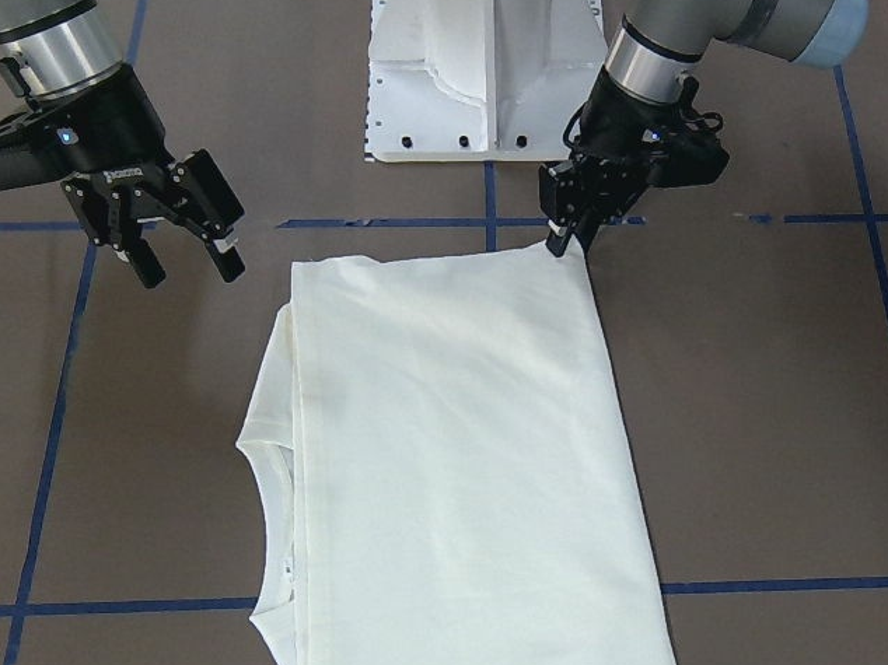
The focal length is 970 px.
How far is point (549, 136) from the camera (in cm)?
102.6
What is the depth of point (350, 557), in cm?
83.7
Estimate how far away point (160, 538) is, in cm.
84.4
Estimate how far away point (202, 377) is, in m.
0.912
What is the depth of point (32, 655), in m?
0.794
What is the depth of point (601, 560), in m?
0.837
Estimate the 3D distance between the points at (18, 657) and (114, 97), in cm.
45.0
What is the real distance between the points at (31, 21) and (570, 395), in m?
0.505
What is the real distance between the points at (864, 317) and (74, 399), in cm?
76.1
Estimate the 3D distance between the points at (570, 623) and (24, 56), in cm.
58.1
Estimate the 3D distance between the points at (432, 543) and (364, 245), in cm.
33.3
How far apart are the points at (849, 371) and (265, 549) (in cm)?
57.2
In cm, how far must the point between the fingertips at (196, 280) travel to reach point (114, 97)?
16.2
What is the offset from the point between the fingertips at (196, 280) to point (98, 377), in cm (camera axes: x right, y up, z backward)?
-12.4, -7.4, -8.4
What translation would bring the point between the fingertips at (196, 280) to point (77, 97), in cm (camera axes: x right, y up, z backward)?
-3.3, 10.4, 13.6
